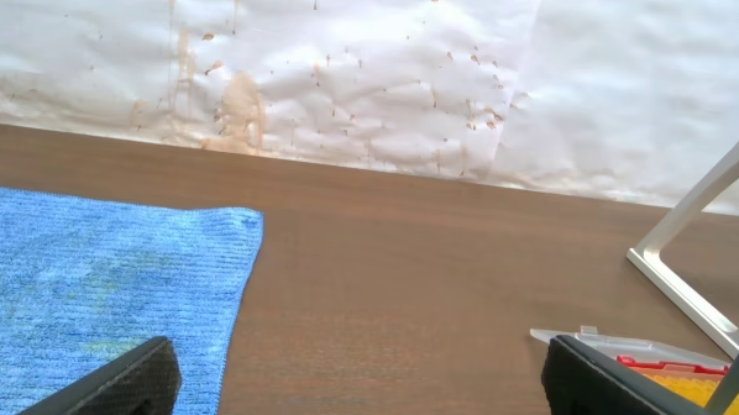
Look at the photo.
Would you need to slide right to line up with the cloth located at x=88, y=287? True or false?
false
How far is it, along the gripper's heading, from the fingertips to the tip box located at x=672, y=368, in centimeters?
18.4 cm
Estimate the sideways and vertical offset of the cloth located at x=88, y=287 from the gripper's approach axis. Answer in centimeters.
left 22.3 cm, then down 12.2 cm
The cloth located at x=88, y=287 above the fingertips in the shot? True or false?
true
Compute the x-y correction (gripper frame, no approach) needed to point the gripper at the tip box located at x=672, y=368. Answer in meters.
right 0.256 m, then down 0.188 m
